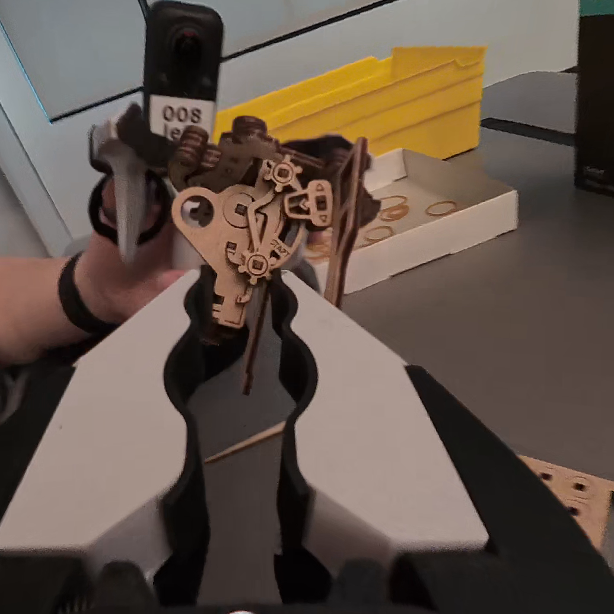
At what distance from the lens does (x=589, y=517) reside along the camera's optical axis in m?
0.205

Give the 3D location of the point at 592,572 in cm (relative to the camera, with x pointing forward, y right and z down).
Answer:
(6.5, 3.5, 3.3)

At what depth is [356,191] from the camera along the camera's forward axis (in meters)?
0.144

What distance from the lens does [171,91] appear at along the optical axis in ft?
0.917

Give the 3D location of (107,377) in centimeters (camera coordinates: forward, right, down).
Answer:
(8.7, -3.9, 1.3)

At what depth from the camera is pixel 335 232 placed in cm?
14.5

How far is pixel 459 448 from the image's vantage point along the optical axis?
81 mm

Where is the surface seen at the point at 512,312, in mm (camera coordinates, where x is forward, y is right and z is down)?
(325, 126, 3)

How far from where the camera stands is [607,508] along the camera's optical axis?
0.691ft

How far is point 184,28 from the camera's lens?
0.265 meters

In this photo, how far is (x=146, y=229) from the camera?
228mm

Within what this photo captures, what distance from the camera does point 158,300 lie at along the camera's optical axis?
0.111m

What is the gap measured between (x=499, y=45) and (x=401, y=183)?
3.070m
